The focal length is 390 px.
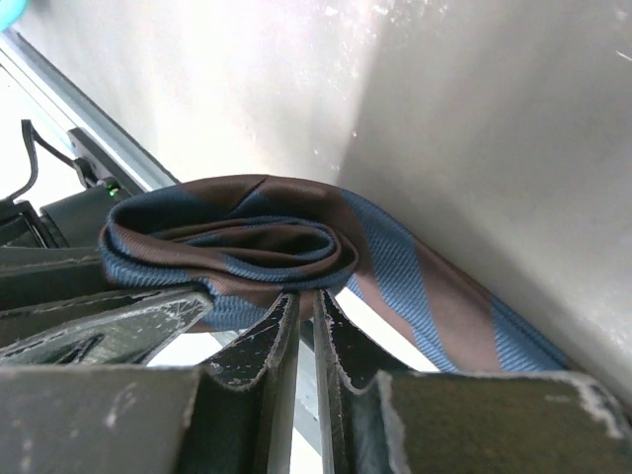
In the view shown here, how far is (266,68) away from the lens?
0.155 metres

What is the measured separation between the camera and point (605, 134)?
0.089m

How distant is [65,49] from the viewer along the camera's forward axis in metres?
0.299

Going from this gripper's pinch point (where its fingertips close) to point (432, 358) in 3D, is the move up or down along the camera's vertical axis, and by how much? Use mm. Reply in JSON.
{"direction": "down", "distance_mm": 26}

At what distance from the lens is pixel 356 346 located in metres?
0.088

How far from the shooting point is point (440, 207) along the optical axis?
0.424ft

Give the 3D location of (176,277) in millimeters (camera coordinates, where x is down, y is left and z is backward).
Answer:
(12, 44, -121)

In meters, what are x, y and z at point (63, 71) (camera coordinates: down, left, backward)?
(-0.143, 0.214, -0.325)

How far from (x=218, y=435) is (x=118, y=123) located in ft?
1.028

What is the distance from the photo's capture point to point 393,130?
5.03 inches

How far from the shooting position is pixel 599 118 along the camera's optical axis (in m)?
0.088

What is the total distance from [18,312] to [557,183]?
5.85 inches

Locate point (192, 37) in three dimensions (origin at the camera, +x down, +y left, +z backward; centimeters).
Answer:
(-9.5, 5.8, -17.9)

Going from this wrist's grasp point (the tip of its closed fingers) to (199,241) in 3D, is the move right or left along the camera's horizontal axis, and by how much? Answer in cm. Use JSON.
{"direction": "left", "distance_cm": 3.4}

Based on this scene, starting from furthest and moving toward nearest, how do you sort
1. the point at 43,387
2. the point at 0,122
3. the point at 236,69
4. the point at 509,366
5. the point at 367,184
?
the point at 0,122 > the point at 236,69 > the point at 367,184 > the point at 509,366 > the point at 43,387

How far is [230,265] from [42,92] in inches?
16.15

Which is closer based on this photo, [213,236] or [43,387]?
[43,387]

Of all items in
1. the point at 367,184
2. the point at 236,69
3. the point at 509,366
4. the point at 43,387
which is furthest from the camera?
the point at 236,69

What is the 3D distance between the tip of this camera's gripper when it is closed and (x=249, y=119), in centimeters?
8.6

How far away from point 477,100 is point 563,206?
37 millimetres

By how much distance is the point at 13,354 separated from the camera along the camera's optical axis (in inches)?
3.84

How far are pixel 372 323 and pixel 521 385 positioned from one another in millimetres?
155

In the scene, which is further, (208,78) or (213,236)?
(208,78)

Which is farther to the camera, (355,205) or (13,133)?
(13,133)

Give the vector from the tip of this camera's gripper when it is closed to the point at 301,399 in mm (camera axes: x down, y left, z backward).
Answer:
(97, 7, -135)

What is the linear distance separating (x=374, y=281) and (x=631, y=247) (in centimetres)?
7.7

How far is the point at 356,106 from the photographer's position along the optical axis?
5.25 inches
